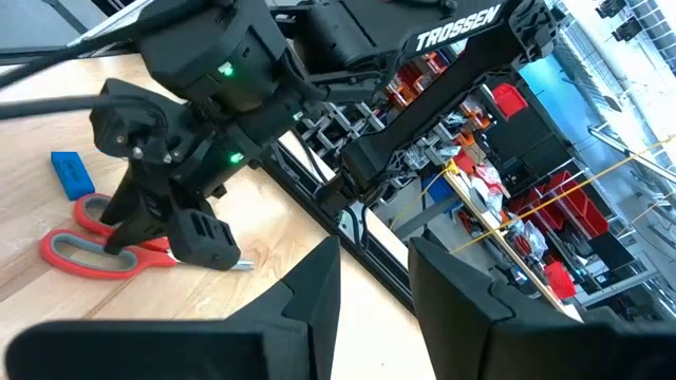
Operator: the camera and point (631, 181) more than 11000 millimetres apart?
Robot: no
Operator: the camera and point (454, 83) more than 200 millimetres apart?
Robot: yes
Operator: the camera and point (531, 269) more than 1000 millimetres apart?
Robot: yes
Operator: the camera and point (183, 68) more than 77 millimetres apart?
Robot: yes
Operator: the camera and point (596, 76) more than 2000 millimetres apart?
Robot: yes
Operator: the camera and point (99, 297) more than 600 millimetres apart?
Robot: no
